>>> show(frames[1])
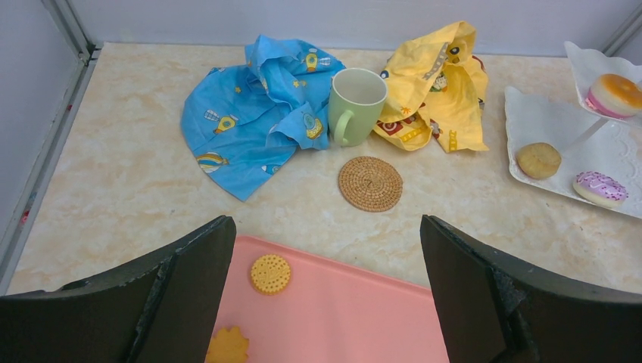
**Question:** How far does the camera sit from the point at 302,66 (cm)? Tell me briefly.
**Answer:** Roughly 60cm from the viewpoint.

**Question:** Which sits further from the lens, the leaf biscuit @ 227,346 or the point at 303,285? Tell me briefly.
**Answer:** The point at 303,285 lies farther out.

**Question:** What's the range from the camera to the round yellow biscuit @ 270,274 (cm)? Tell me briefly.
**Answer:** Looks like 39cm.

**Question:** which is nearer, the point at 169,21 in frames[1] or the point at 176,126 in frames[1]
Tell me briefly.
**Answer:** The point at 176,126 in frames[1] is nearer.

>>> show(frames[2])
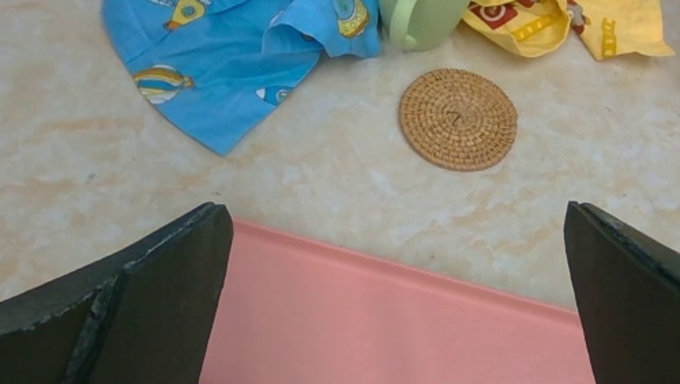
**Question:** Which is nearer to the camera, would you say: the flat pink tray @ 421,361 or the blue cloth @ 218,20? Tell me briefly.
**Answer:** The flat pink tray is nearer the lens.

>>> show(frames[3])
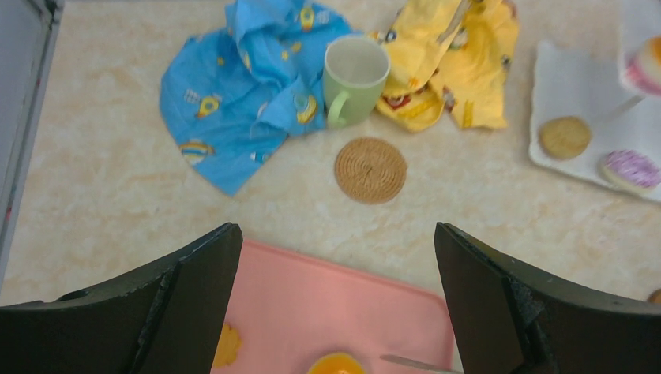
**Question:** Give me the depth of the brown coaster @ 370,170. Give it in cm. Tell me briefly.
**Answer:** The depth is 47cm.

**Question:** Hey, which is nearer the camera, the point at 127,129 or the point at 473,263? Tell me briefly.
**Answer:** That would be the point at 473,263.

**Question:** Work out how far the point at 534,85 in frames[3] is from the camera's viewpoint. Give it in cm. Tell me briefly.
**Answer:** 53cm.

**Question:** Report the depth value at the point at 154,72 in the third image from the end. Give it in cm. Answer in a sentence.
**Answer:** The point at 154,72 in the third image from the end sits about 58cm away.

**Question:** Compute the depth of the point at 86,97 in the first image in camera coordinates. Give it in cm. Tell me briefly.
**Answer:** The depth is 52cm.

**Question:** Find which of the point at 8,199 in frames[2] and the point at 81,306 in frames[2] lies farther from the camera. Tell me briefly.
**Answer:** Looks like the point at 8,199 in frames[2].

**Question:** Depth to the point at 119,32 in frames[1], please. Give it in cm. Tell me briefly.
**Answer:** Somewhere near 62cm.

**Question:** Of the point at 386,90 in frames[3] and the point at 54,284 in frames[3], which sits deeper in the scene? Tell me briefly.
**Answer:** The point at 386,90 in frames[3] is farther.

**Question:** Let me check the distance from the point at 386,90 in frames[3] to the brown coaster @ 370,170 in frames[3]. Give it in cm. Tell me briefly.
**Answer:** 12cm or so.

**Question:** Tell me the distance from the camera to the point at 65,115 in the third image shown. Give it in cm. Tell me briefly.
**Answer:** Around 47cm.

